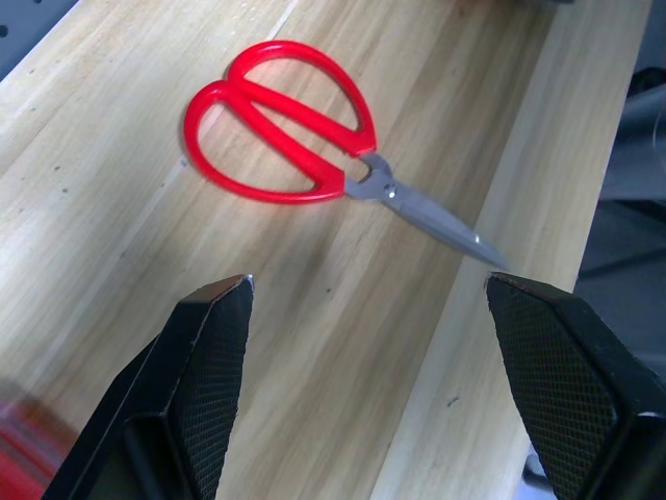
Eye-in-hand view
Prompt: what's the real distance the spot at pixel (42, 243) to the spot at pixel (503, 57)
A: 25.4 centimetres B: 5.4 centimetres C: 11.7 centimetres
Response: A

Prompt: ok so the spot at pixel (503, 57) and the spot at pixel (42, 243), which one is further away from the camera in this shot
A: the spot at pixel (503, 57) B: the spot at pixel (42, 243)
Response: A

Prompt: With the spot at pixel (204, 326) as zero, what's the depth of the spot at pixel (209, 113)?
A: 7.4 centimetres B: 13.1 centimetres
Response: B

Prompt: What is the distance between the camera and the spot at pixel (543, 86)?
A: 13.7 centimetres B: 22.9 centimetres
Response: B

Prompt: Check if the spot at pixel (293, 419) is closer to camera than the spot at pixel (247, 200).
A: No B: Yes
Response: B

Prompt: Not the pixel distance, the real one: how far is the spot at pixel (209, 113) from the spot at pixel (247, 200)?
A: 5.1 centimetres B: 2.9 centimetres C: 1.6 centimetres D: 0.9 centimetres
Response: A

